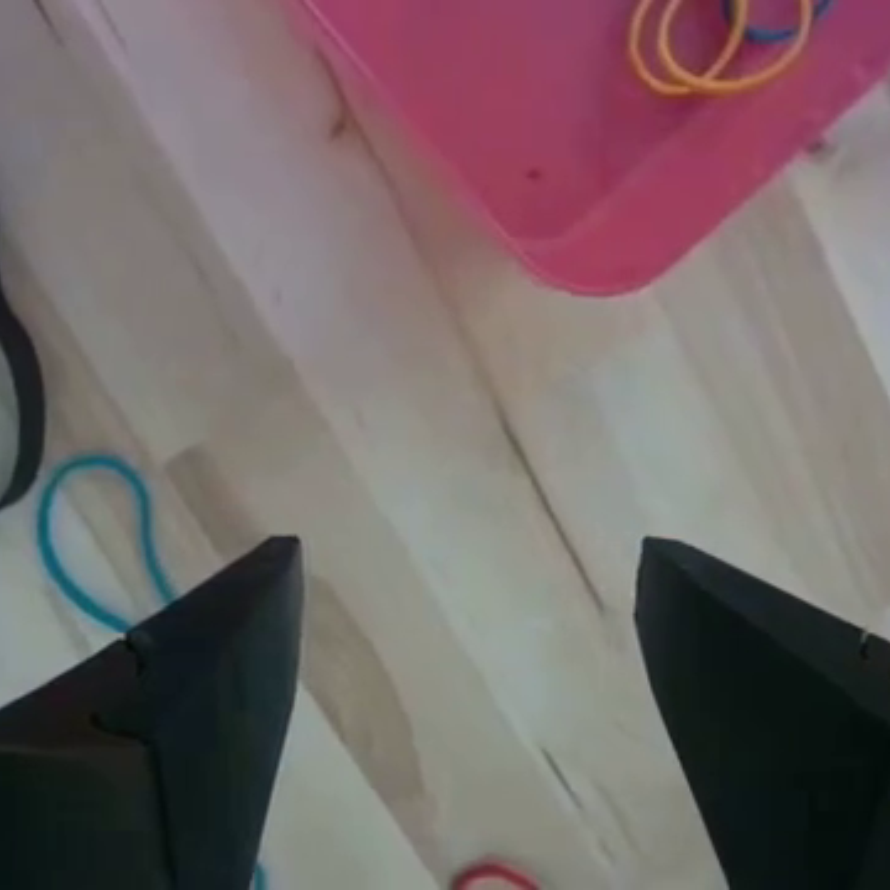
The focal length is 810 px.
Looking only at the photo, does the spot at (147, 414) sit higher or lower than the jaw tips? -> Higher
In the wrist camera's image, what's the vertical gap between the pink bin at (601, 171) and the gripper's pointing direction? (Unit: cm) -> Up: 4.9 cm
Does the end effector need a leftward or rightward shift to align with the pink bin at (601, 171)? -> Right
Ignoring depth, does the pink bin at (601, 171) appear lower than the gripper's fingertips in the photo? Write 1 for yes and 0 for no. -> 0
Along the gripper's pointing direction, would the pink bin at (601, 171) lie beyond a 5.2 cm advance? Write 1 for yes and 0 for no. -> 1
